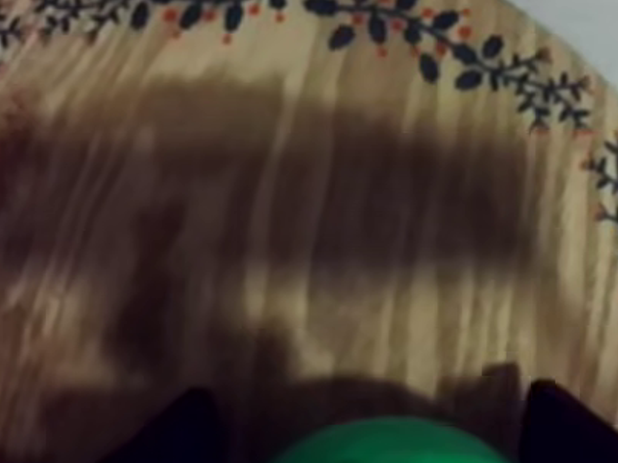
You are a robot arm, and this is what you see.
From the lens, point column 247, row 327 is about 16 cm away.
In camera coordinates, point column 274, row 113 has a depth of 16 cm.
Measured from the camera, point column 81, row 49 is 16 cm away.
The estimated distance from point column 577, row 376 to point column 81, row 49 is 17 cm.
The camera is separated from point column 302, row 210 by 16 cm.
